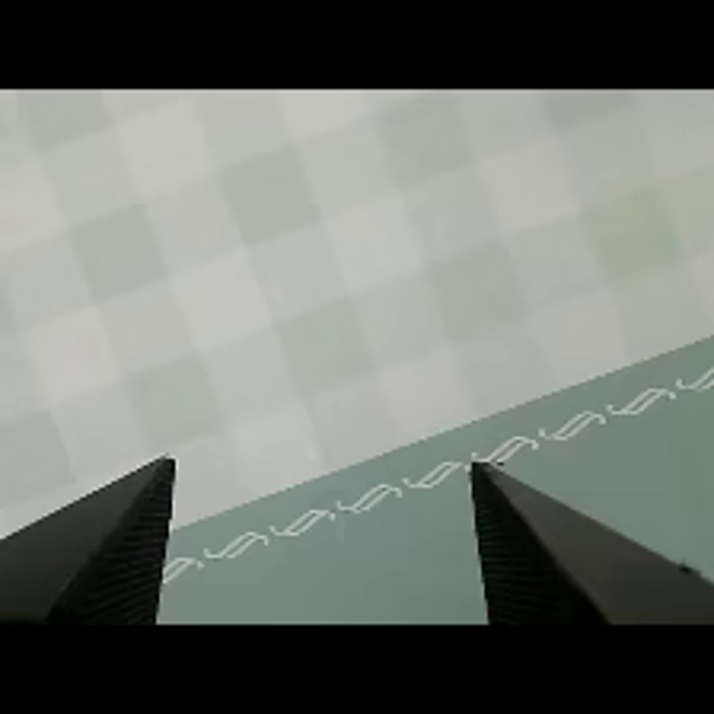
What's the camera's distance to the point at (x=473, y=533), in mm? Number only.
370
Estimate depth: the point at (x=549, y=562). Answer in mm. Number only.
88
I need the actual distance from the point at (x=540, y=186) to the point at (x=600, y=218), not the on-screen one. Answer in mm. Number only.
32
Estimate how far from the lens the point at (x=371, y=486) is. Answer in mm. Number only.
369
